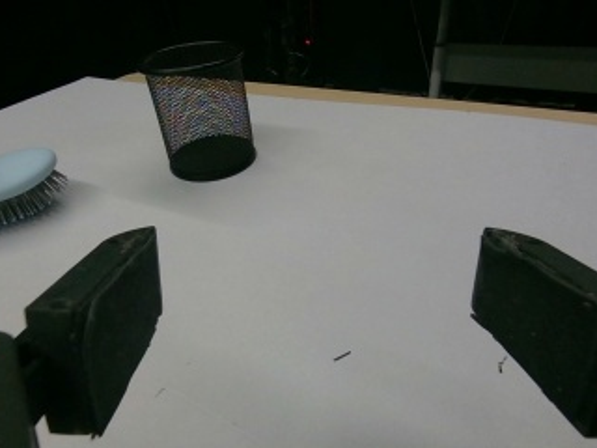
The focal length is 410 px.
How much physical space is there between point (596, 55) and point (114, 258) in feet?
5.838

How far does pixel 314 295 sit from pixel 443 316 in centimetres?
7.1

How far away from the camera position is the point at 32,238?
12.03 inches

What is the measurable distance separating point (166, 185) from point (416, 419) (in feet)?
0.893

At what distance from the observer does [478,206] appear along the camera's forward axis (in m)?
0.299

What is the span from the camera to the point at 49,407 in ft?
0.206

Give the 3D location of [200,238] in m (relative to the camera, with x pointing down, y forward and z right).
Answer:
(0.010, 0.292, -0.071)

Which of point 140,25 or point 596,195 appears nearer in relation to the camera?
point 596,195

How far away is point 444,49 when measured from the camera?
5.149ft

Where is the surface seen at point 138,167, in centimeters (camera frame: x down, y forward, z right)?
(-5.6, 38.9, -15.6)

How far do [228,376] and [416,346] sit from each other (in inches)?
3.78

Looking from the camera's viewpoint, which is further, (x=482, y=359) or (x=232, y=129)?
(x=232, y=129)

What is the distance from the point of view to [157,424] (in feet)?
0.600

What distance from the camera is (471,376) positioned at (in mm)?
194

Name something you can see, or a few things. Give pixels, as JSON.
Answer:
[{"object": "mesh cup", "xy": [202, 107]}]

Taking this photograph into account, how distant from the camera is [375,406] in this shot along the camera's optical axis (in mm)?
185

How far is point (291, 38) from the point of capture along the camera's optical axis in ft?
6.031
